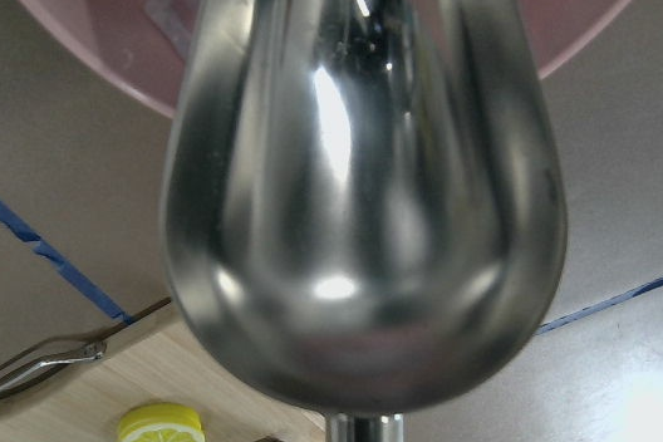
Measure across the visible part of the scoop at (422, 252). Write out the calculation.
Actual size ≈ 7.1 cm
Endpoints: (165, 252), (564, 252)
Size in pixels = 564 − 165 = 399 px
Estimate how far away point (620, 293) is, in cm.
44.4
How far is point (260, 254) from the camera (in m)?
0.094
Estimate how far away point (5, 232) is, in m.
0.301
